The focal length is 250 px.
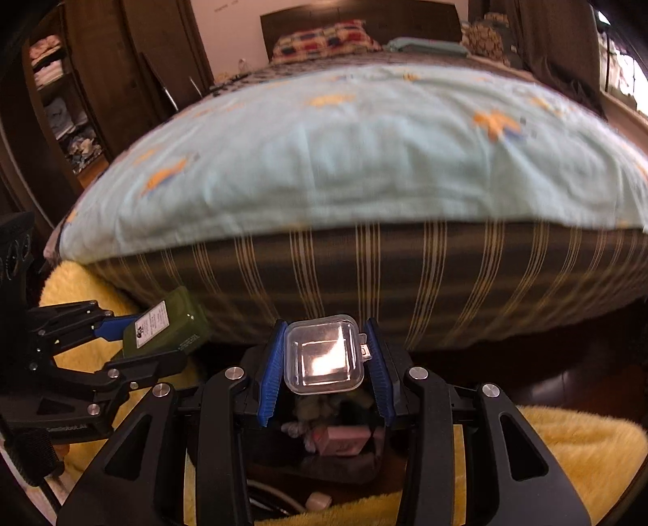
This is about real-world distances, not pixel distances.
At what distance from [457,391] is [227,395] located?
0.240 feet

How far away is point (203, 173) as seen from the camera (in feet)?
0.52

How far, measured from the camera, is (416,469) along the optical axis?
0.04m

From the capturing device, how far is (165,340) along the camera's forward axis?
11.2cm

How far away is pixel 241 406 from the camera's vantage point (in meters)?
0.06

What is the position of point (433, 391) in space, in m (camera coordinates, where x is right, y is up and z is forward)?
(0.033, -0.037, 0.062)

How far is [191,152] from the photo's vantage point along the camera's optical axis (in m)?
0.20

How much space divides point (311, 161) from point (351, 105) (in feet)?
0.32

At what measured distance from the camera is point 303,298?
0.17m

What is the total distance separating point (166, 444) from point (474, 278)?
0.17m

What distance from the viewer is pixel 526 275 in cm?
12.8

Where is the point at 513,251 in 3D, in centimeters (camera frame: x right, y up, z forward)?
(11.7, 0.9, 12.1)

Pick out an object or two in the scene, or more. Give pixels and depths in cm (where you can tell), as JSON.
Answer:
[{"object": "small clear plastic case", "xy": [321, 354]}, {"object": "open wardrobe", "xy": [61, 101]}, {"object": "dark bin", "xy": [324, 453]}, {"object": "striped brown cover", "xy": [405, 283], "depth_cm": 14.7}, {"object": "bed", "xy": [364, 161], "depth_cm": 13.0}, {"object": "pink box", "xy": [344, 441]}]

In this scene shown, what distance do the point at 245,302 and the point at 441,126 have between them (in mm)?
189

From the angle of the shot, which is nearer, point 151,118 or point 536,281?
point 536,281

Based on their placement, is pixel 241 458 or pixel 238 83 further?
pixel 238 83

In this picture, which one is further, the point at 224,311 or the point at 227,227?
the point at 224,311

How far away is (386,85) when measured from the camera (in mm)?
237
